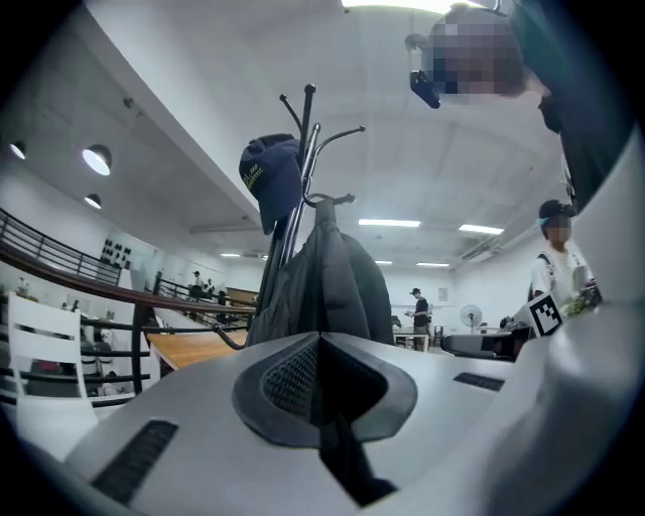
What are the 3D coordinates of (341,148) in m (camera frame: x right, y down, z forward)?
(0.371, -1.882, 2.293)

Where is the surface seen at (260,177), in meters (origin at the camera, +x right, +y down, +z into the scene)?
(-0.105, -0.142, 0.243)

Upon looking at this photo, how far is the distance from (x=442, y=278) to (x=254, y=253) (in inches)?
290.35

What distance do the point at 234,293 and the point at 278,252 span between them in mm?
6202

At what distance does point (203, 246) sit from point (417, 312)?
25.019 ft

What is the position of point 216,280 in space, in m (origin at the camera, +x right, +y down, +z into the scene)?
(-4.252, 0.966, 5.529)

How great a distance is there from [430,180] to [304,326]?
142.04 inches

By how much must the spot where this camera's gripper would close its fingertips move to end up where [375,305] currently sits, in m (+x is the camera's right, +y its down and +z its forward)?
(0.061, 0.007, 0.067)

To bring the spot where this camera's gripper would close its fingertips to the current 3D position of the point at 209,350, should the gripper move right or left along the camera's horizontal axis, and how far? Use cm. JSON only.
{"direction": "left", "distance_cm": 62.2}

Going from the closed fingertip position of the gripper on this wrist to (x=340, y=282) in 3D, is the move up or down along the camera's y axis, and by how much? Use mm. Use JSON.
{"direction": "up", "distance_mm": 27}

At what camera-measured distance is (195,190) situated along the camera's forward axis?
10.229 feet

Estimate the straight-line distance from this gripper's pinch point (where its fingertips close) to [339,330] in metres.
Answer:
0.035

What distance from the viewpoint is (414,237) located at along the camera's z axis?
4.300 meters

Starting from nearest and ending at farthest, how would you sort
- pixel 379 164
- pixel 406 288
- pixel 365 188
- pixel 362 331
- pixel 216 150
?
pixel 362 331, pixel 216 150, pixel 379 164, pixel 365 188, pixel 406 288

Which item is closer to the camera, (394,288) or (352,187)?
(352,187)

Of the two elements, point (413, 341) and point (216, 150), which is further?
point (413, 341)

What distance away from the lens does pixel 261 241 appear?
543.7 centimetres

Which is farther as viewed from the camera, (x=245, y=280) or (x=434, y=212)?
(x=245, y=280)

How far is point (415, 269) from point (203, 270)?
27.000 feet

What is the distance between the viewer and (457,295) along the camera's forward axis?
4325 millimetres

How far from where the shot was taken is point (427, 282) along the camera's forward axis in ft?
15.963

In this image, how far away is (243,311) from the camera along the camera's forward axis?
1717 mm

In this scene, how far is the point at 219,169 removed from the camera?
3.711ft

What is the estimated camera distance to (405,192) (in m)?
2.909

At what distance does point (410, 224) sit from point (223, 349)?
3.205 m

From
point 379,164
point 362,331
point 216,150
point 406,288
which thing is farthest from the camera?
point 406,288

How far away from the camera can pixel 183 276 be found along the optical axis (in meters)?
4.558
